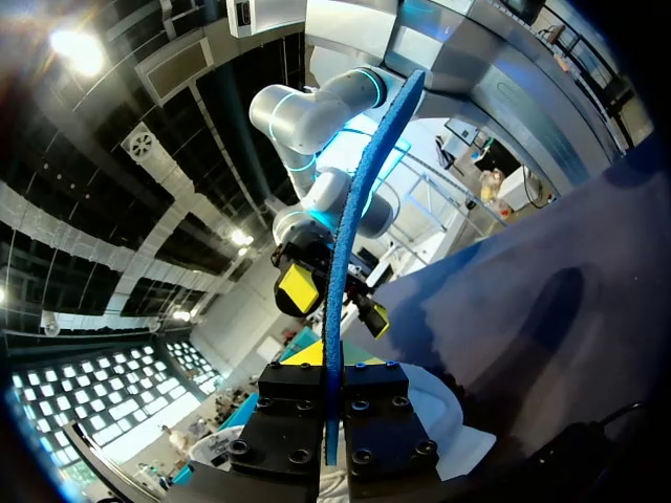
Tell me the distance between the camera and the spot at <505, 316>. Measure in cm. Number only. 18
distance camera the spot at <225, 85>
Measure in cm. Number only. 310
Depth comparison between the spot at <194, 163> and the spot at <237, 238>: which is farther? spot at <237, 238>
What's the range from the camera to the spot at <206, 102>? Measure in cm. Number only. 319
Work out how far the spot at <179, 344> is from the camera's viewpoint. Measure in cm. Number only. 637
